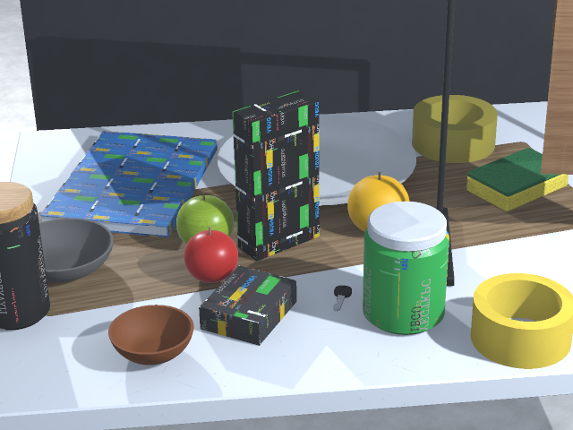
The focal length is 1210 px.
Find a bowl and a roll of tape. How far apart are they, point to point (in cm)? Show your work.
Bowl: pixel (151, 333), depth ≈ 126.7 cm
Roll of tape: pixel (459, 137), depth ≈ 158.2 cm
Offset in the image plane ≈ 43.1 cm
Depth offset = 158.2 - 126.7 = 31.5 cm
Total distance = √(offset in the image plane² + depth offset²) = √(43.1² + 31.5²) = 53.4 cm
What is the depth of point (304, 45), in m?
1.96
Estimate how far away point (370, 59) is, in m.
1.98
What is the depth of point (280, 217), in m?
1.39
